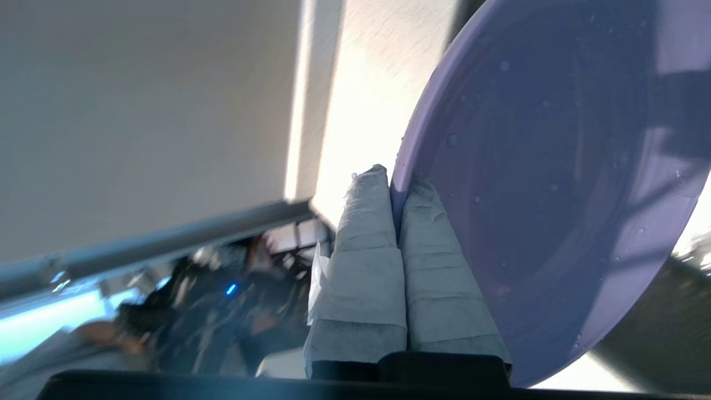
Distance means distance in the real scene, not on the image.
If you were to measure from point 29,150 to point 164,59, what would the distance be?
14.9cm

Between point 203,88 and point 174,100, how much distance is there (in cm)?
3.4

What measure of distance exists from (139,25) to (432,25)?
0.276 metres

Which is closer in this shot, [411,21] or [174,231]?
[411,21]

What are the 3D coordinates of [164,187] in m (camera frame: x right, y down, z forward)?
(-0.226, -0.017, 0.422)

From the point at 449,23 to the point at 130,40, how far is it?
0.298m

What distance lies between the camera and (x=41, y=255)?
377 mm

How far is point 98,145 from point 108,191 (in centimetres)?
5.4

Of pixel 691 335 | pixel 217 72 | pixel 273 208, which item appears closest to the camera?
pixel 691 335

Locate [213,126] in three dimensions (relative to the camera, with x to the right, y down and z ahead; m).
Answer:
(-0.168, -0.090, 0.423)

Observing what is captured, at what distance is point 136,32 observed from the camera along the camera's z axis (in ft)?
1.102

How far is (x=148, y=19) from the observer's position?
33.7 centimetres

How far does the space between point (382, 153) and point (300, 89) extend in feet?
0.450

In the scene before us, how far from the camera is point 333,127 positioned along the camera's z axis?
0.481 meters

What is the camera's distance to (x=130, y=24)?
0.331 m

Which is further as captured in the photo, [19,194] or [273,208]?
[273,208]

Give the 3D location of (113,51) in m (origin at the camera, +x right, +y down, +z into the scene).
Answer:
(-0.226, -0.141, 0.332)

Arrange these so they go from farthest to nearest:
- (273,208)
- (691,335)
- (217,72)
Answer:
(273,208), (217,72), (691,335)

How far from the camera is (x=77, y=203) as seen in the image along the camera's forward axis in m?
0.375

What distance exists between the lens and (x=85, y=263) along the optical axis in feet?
1.324

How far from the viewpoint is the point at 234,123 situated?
1.435 feet

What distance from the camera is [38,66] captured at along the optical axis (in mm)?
308
